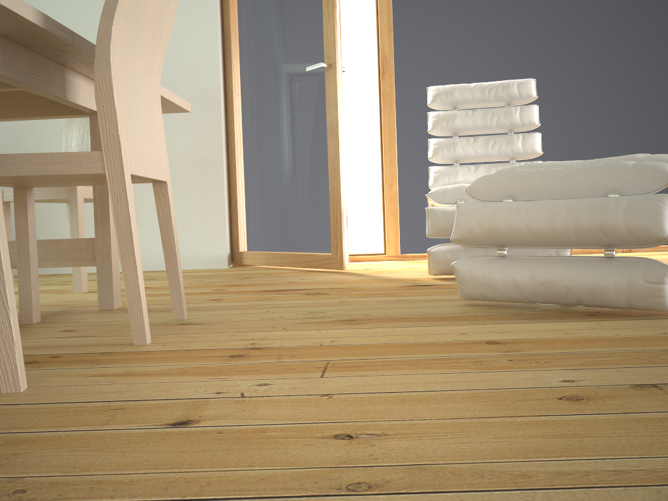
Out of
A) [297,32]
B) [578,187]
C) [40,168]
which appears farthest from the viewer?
[297,32]

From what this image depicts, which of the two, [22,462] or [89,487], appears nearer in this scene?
[89,487]

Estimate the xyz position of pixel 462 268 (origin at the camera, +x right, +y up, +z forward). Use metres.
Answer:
(0.37, -0.10, 1.67)

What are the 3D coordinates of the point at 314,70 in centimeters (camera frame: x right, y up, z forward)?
(-10, 81, 290)

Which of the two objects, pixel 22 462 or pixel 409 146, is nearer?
pixel 22 462

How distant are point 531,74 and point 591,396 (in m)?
2.98

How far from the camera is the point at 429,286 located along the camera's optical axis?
7.11 feet

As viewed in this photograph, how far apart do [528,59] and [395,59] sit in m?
0.79

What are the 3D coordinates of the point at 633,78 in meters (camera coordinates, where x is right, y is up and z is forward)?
(1.78, 0.92, 3.43)

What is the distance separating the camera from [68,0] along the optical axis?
333cm

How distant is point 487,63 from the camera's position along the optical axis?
345cm

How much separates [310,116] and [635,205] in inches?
72.0

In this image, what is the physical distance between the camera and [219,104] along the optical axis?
333 cm

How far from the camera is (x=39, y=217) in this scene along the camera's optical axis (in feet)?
11.0

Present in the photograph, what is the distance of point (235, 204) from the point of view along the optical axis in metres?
3.42

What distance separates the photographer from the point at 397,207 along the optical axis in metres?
3.46

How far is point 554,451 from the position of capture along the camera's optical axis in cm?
65

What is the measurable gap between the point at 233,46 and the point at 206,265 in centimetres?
129

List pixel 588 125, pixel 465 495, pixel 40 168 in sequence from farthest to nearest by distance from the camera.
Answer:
pixel 588 125
pixel 40 168
pixel 465 495

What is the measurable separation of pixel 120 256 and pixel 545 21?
3.05 metres

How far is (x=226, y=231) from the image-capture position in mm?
3348

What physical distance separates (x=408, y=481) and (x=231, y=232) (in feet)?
9.78

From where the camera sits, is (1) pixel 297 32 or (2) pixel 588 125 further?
(2) pixel 588 125
